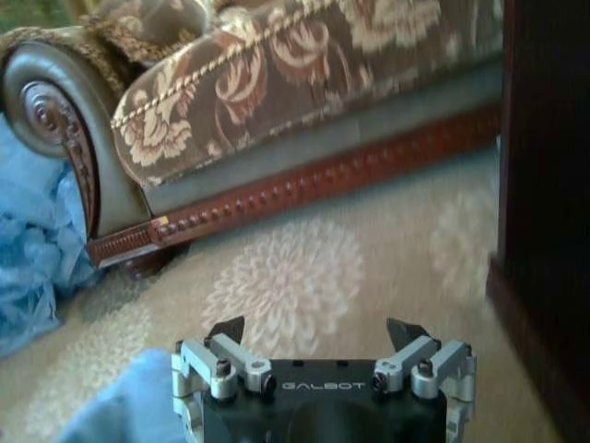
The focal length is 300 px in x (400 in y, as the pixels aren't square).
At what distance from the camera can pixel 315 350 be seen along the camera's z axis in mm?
623

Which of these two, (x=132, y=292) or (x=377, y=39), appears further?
(x=132, y=292)

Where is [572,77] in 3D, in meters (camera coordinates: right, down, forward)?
(0.332, -0.135, 0.361)

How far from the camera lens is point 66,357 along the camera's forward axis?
2.901ft

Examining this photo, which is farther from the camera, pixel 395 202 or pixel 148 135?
pixel 395 202

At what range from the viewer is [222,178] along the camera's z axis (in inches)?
35.11

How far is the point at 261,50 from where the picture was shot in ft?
2.26

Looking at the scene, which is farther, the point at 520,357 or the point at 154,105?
the point at 154,105

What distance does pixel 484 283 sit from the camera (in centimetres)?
59.7

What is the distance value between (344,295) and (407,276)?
5.78 inches

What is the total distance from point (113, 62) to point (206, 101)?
0.35m

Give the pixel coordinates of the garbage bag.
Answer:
(121, 402)

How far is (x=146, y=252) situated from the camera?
997mm

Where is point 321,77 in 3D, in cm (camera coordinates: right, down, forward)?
(5.4, -25.6, 68.5)

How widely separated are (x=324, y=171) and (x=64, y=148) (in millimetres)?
753

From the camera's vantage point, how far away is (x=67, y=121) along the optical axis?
838 mm

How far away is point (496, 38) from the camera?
2.071 feet

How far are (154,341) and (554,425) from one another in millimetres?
837
